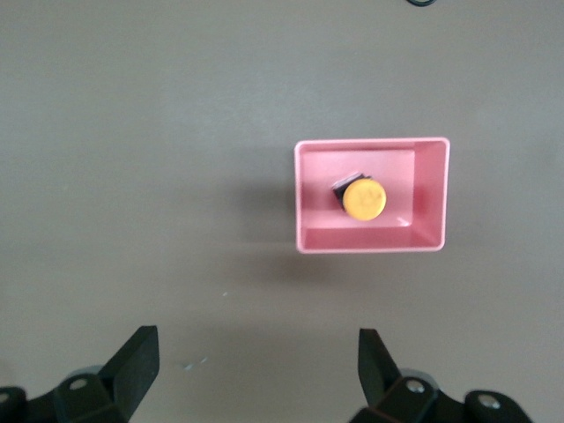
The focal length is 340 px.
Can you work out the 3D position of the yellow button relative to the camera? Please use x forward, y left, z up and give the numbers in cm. [31.5, -7.5, 1.3]
